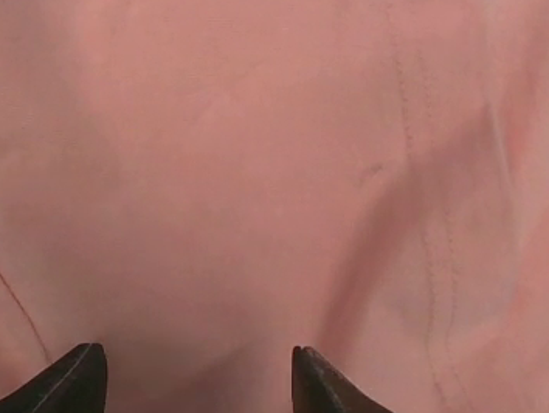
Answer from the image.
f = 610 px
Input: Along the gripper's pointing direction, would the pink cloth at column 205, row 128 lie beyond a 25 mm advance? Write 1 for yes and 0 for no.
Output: 1
